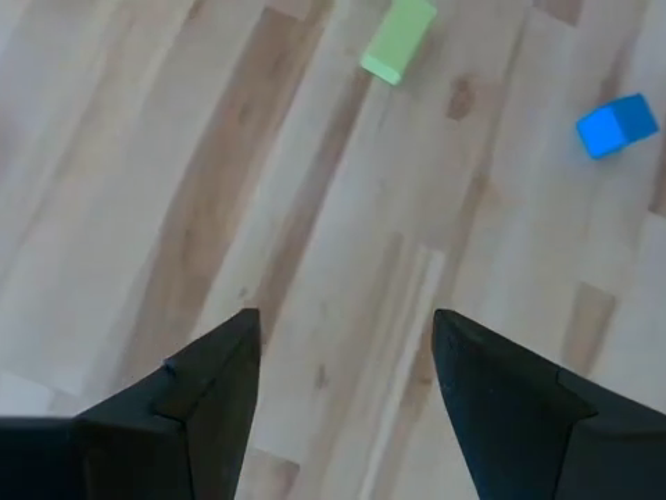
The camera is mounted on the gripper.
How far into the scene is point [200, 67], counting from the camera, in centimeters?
Approximately 29.4 centimeters.
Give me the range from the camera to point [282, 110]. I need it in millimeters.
Approximately 299 millimeters.
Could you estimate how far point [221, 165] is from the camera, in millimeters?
Approximately 286 millimeters.
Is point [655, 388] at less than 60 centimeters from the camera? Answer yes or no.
Yes.
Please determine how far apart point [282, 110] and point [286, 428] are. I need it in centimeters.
Approximately 20.3 centimeters.
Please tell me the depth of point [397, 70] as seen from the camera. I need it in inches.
Approximately 12.0 inches.
